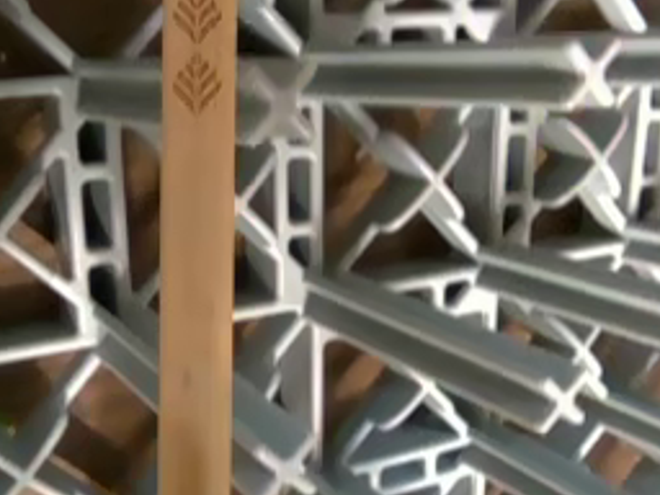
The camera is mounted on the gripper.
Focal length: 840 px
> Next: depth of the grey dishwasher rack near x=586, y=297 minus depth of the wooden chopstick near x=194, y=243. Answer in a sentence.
The grey dishwasher rack near x=586, y=297 is 125 millimetres farther back.
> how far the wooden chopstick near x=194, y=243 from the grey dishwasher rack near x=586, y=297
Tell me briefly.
Somewhere around 145 millimetres.
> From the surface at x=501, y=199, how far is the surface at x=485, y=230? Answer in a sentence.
The distance is about 9 millimetres.
